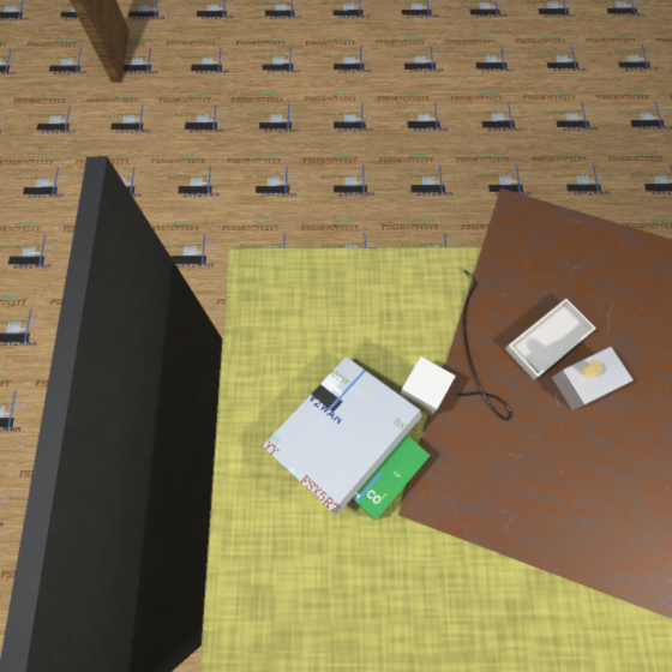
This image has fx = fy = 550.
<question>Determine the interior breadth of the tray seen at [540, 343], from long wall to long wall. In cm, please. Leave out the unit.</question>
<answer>4.3</answer>
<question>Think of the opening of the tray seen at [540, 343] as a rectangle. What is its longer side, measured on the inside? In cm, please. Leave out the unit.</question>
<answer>9.0</answer>
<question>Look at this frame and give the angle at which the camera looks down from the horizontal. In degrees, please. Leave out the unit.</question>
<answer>71</answer>
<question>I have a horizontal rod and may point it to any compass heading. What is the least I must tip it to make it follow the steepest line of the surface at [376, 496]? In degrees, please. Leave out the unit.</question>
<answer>0</answer>
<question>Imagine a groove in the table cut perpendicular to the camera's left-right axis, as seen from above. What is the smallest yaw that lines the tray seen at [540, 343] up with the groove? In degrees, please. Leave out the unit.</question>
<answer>53</answer>
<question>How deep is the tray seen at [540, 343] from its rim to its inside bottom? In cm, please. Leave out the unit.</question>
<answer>1.1</answer>
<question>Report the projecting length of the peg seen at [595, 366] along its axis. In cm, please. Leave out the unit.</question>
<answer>1.8</answer>
